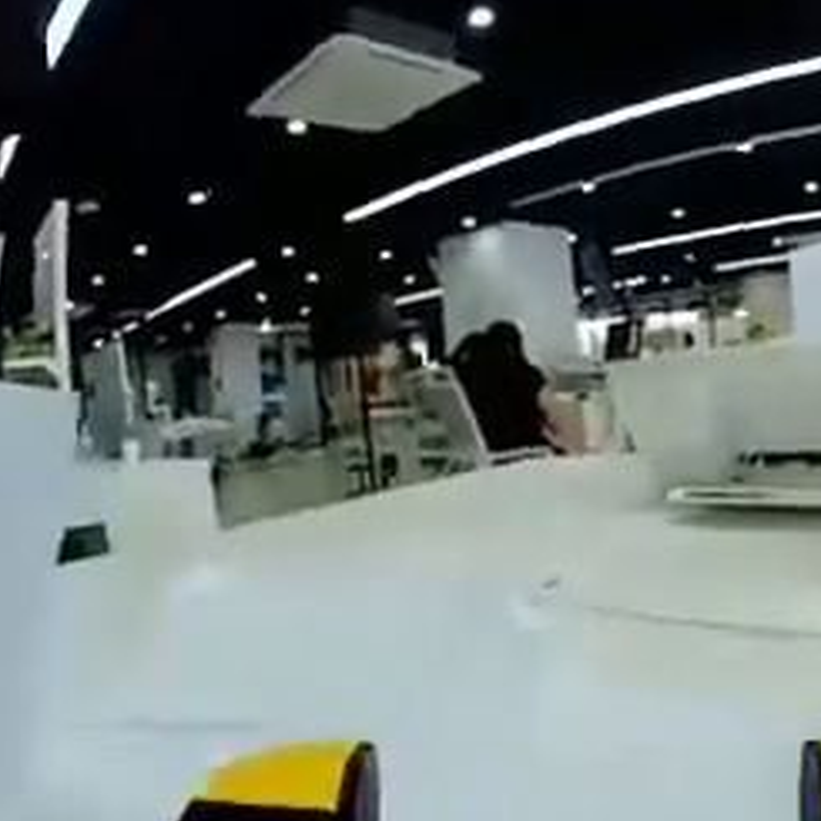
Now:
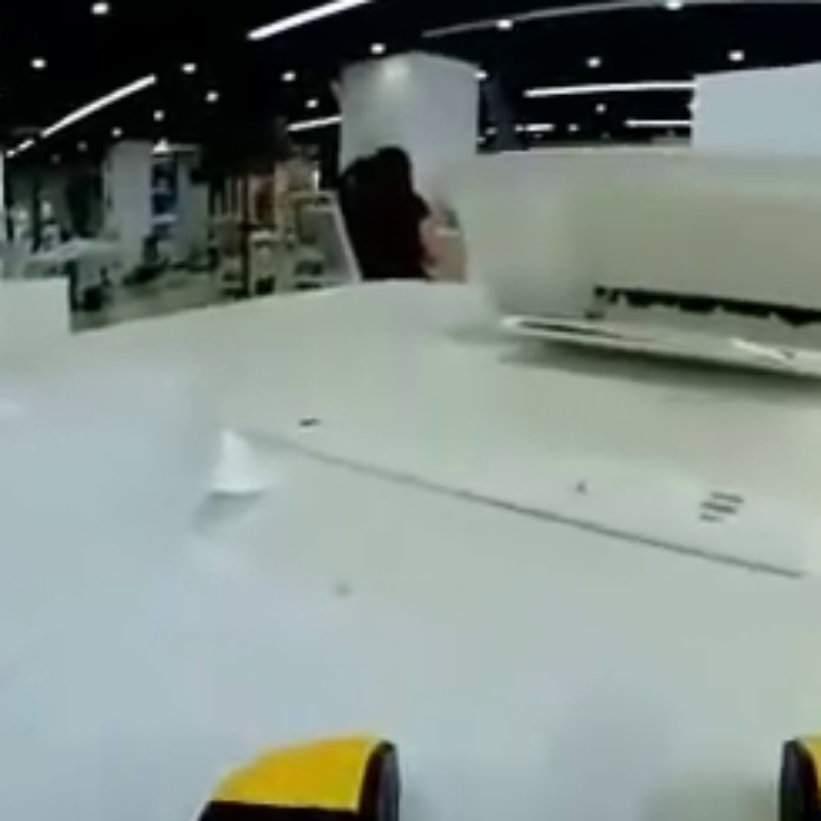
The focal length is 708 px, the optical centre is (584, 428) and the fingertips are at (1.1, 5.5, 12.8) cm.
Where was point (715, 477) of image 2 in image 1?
out of view
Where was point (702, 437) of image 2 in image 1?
out of view
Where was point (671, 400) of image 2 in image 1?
[812, 542]
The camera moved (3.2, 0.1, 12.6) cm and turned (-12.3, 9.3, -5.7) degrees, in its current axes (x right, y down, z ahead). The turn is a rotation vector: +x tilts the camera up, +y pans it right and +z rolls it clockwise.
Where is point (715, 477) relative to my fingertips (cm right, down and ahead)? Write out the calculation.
In image 1: out of view, so can't triangulate
Depth by eye ≈ 27.0 cm
Right of the camera = (x − centre x) × depth / focal length = (715 − 584) × 27.0 / 708 = 5.0 cm
Down from the camera = (y − centre y) × depth / focal length = (477 − 428) × 27.0 / 708 = 1.9 cm
Offset = (right, down, depth) − fingertips = (5.0, 1.9, 27.0) − (1.1, 5.5, 12.8) = (3.9, -3.6, 14.2) cm
Between the fingers? no
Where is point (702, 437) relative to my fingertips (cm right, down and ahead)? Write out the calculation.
In image 1: out of view, so can't triangulate
Depth by eye ≈ 32.1 cm
Right of the camera = (x − centre x) × depth / focal length = (702 − 584) × 32.1 / 708 = 5.4 cm
Down from the camera = (y − centre y) × depth / focal length = (437 − 428) × 32.1 / 708 = 0.4 cm
Offset = (right, down, depth) − fingertips = (5.4, 0.4, 32.1) − (1.1, 5.5, 12.8) = (4.3, -5.1, 19.3) cm
Between the fingers? no
